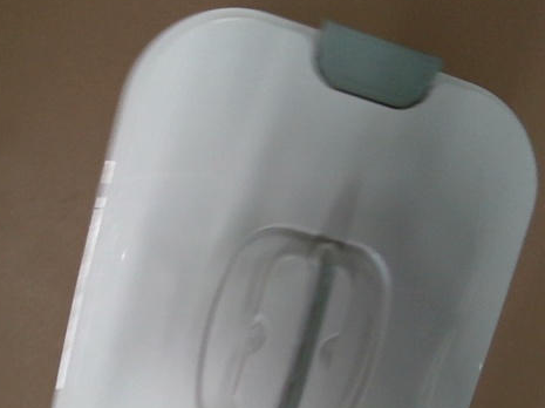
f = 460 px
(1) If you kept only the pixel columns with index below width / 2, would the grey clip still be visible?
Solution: No.
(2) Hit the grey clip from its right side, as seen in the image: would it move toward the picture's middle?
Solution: Yes.
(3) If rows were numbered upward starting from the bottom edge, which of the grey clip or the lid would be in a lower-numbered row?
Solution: The lid.
